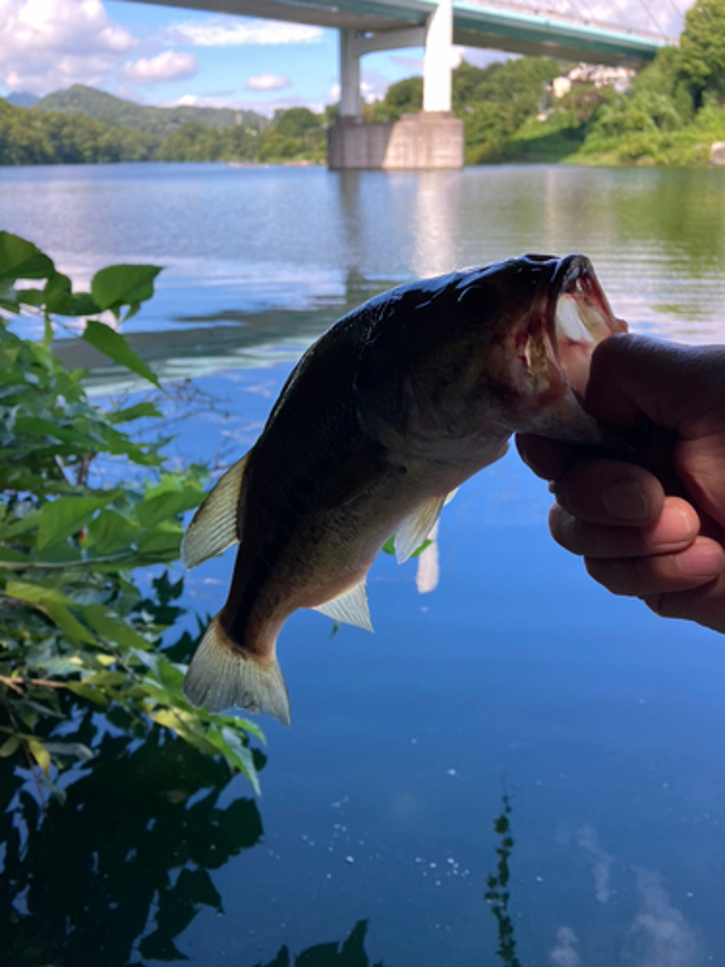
Q: Can you tell how far the fish seen at (387, 449) is from the camera in m? Leave out the unit.
A: 0.517
Q: What distance is the spot at pixel (318, 455) from the camera at in m? Leave out the unit.
A: 0.540
Q: Let me know the depth of the spot at pixel (331, 370). [m] Leave out the unit.
A: 0.528
